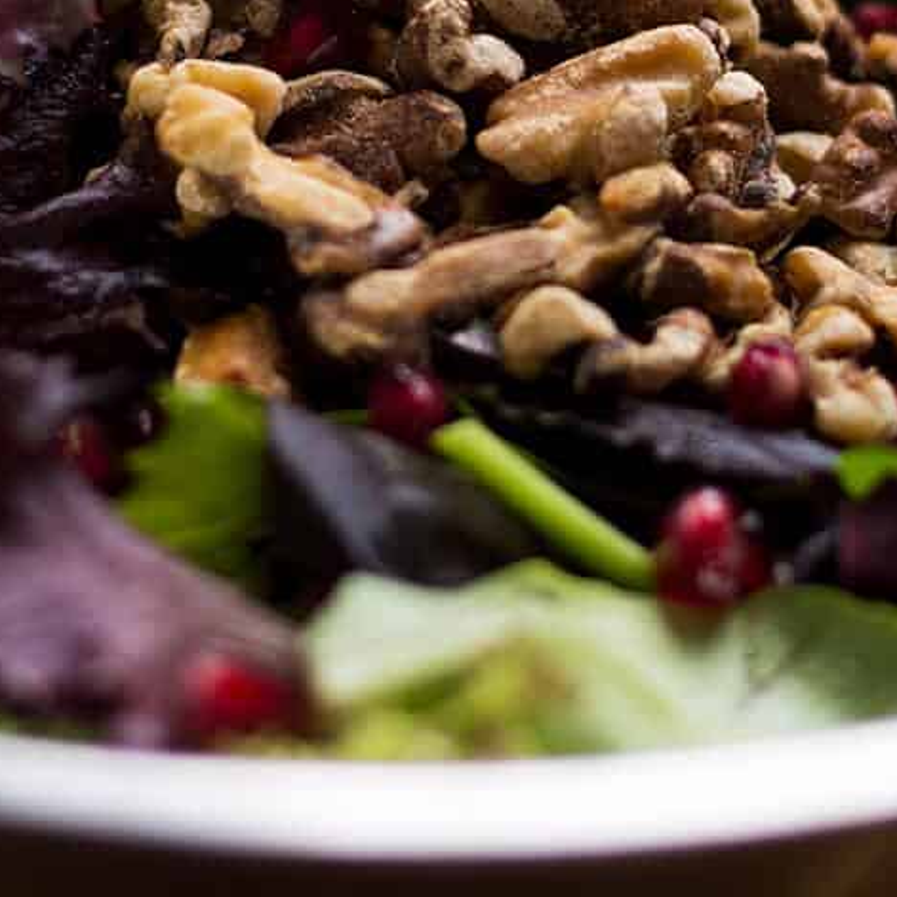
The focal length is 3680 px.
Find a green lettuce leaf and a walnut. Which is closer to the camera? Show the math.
Green lettuce leaf: pixel (608, 667), depth ≈ 28.0 cm
Walnut: pixel (471, 282), depth ≈ 31.1 cm
Depths: 28.0 < 31.1
Closer: green lettuce leaf
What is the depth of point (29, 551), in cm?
27.8
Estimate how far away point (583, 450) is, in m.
0.31
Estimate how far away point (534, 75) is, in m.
0.34
